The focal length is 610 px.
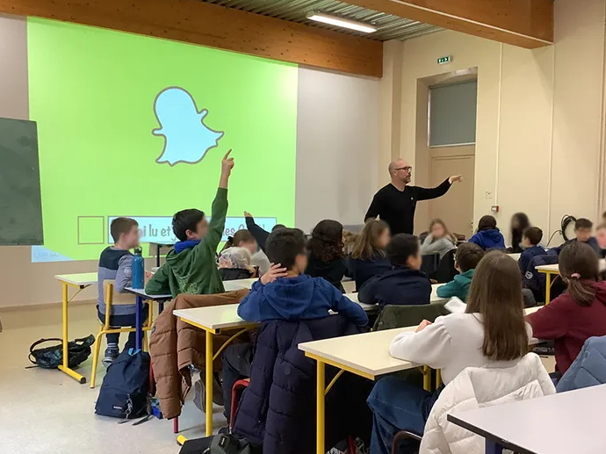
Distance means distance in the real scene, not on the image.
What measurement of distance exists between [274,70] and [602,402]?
21.9ft

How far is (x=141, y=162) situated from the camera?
679cm

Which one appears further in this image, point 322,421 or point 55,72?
point 55,72

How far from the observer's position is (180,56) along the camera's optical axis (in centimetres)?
697

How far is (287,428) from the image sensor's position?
88.5 inches

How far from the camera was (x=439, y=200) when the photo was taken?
781 centimetres

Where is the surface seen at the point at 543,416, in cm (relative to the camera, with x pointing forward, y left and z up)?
(150, -60, -47)

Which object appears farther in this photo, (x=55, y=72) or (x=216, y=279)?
(x=55, y=72)

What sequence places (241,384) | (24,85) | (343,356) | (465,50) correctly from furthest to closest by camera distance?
(465,50) > (24,85) > (241,384) > (343,356)

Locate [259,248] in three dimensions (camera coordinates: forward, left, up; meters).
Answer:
(4.48, 0.32, -0.15)

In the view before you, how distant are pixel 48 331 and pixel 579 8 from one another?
6.22 metres

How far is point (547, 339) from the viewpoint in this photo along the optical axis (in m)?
2.32

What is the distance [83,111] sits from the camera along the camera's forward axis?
643 centimetres

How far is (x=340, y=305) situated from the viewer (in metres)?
2.51

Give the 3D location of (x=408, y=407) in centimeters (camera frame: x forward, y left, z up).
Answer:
(210, -37, -63)

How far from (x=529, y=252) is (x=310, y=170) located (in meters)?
3.61

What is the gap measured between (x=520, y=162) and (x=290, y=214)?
2.90 m

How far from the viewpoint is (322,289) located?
2.47 metres

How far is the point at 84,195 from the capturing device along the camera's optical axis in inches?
255

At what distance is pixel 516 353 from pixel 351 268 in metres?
1.89

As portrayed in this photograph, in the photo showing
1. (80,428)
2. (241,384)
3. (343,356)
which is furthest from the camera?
(80,428)

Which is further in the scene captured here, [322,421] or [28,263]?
[28,263]

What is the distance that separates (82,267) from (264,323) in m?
4.69
